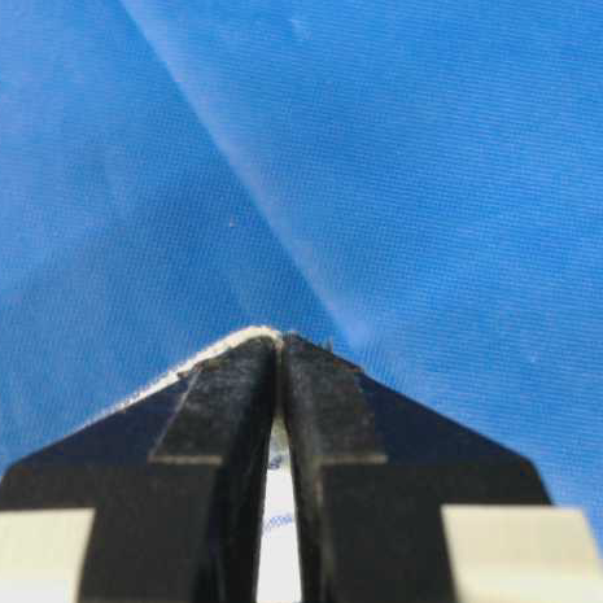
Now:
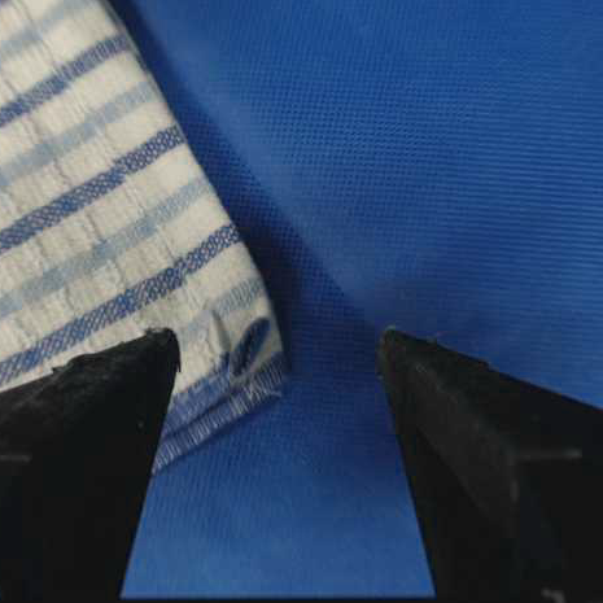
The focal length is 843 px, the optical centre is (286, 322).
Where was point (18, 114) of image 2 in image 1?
hidden
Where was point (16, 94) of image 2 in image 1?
hidden
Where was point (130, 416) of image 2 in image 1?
on the gripper
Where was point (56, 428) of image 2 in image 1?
on the gripper
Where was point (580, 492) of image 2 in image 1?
on the gripper
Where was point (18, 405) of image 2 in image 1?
on the gripper
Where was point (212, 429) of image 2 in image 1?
out of view
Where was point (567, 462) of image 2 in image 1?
on the gripper
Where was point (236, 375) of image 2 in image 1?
out of view
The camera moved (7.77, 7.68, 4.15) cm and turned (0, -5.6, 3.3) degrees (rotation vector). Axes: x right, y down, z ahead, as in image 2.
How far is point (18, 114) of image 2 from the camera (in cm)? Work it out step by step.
Match in image 1: hidden, so can't triangulate
Depth ≈ 19.2 cm
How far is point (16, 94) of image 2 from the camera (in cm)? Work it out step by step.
Match in image 1: hidden, so can't triangulate
Depth ≈ 19.3 cm
